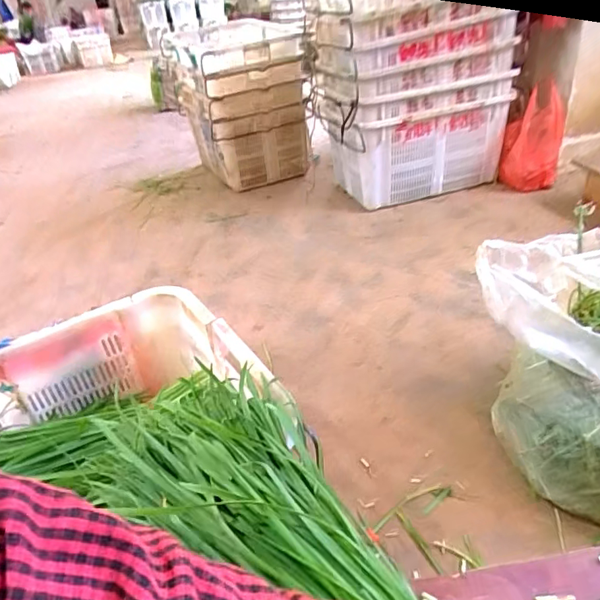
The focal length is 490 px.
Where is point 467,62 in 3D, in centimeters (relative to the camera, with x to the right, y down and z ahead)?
(52.6, -74.5, 153.2)

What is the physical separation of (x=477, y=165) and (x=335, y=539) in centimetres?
161.5

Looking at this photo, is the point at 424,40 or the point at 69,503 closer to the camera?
the point at 69,503

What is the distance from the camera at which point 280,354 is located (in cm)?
120.0

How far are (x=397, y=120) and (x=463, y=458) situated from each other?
108.1cm

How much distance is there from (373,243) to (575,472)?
93.7 centimetres

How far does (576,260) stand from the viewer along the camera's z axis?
848mm

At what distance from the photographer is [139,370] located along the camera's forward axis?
0.885 metres

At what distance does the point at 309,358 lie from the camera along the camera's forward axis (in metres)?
1.179

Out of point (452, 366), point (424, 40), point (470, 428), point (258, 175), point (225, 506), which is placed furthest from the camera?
point (258, 175)

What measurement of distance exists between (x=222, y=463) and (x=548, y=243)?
72.3 centimetres

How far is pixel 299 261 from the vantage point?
1515mm

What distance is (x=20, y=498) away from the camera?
24.5 centimetres

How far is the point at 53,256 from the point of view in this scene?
1620 mm

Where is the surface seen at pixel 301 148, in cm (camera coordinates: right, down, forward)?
(0.7, -59.7, 192.4)

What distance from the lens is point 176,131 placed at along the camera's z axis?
2.261 meters

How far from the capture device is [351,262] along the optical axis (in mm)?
1512

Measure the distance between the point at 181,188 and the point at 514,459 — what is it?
1557 mm

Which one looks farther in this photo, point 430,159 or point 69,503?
point 430,159

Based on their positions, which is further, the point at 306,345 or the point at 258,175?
the point at 258,175

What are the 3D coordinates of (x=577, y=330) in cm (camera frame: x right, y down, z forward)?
(39.9, 4.4, 69.9)

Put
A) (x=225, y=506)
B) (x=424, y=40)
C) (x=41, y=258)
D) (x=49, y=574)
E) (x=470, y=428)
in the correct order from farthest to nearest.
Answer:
(x=41, y=258), (x=424, y=40), (x=470, y=428), (x=225, y=506), (x=49, y=574)

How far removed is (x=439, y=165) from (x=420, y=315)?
733mm
